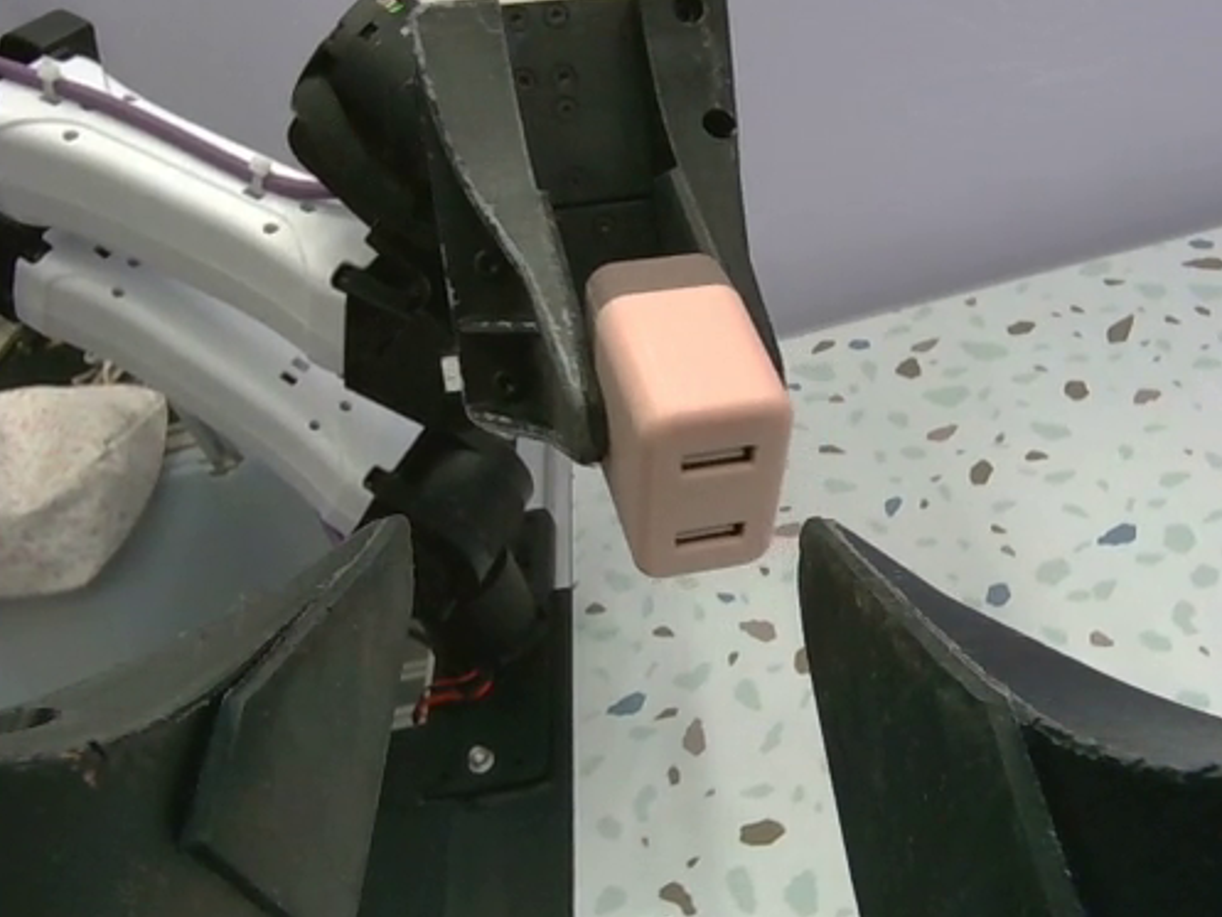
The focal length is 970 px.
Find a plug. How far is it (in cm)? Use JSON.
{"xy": [687, 424], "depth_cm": 14.8}
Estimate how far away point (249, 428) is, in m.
0.46
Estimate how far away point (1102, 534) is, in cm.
51.0
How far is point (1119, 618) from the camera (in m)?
0.47
